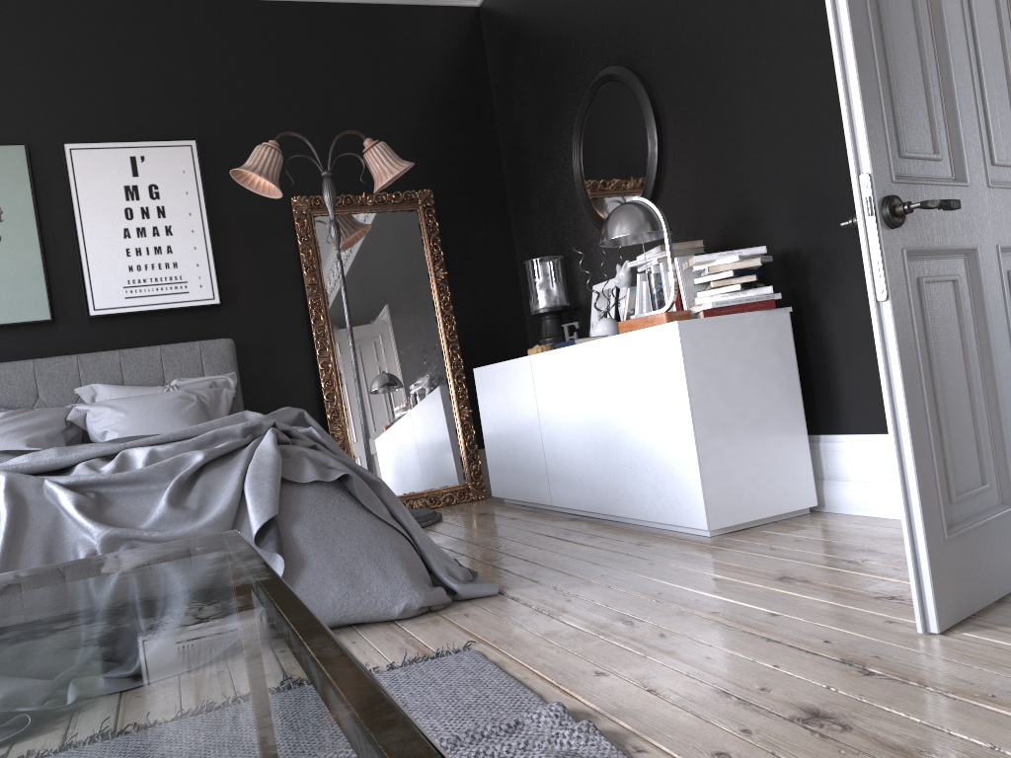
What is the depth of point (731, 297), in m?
3.748
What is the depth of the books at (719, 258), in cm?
376.2
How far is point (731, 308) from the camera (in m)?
3.707
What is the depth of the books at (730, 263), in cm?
377.1
